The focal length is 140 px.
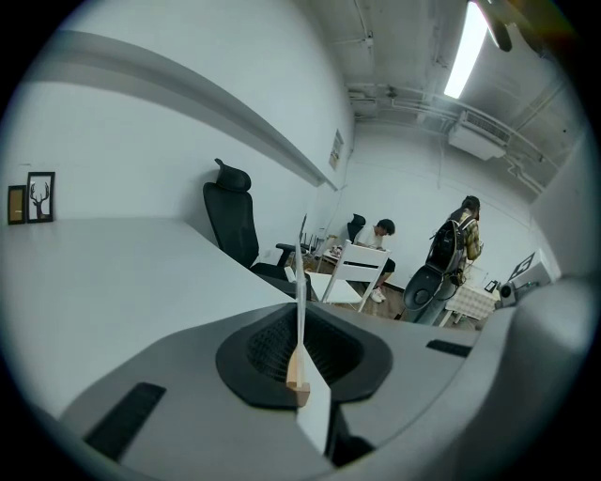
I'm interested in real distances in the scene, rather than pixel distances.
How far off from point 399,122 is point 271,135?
244.7 cm

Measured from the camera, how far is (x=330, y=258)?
6.034 ft

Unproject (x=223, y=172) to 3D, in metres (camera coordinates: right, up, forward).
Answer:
(-0.377, 0.330, 0.632)

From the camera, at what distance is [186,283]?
254mm

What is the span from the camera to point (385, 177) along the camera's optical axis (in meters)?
2.067

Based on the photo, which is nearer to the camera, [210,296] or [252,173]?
[210,296]

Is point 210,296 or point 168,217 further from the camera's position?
point 168,217

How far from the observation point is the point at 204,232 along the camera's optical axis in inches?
32.39

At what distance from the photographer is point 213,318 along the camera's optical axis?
0.207 metres

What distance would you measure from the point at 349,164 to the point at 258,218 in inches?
79.97

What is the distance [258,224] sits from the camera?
48.78 inches

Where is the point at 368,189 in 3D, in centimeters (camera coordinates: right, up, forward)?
(119.2, 82.7, 221.3)

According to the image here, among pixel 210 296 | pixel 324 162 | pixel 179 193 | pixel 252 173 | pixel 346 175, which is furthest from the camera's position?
pixel 346 175

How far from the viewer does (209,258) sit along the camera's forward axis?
385 mm

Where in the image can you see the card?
(300, 281)

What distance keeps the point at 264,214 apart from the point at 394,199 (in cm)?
208.8

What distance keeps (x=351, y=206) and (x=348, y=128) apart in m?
1.321

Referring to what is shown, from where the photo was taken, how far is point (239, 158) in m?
0.852
